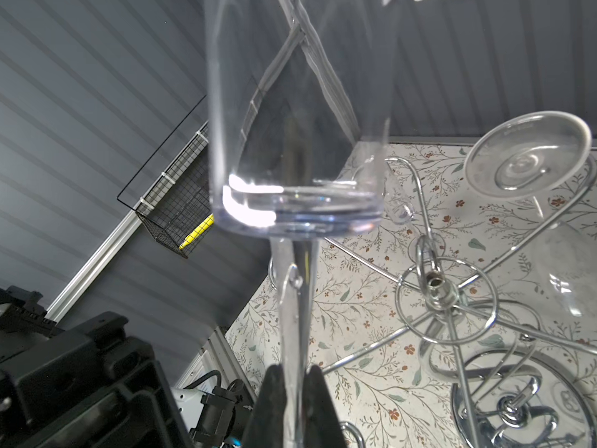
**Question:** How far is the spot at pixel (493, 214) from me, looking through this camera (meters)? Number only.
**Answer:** 0.520

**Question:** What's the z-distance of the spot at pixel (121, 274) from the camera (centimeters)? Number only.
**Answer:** 67.8

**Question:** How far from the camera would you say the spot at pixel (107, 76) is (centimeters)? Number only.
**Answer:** 57.5

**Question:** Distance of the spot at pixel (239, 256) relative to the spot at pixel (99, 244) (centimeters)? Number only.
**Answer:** 34.5

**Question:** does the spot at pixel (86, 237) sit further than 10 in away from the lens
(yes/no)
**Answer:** yes

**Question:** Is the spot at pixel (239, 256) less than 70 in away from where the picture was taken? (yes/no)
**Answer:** yes

